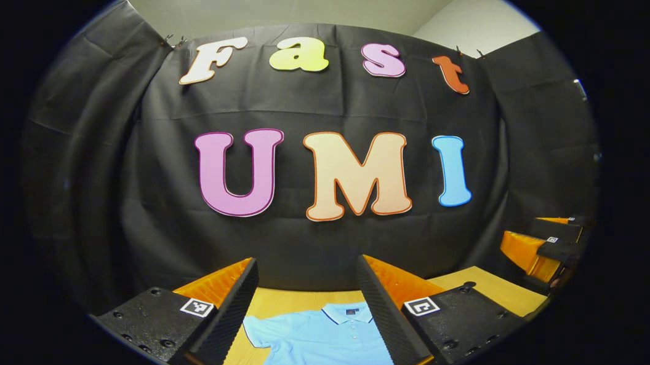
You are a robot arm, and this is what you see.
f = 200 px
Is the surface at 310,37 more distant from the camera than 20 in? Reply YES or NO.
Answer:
YES
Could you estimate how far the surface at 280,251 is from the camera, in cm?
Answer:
56 cm
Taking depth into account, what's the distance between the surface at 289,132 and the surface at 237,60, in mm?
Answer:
508 mm
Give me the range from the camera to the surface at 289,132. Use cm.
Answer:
58 cm
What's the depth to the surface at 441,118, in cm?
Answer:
61 cm
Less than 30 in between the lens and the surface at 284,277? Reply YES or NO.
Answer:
YES
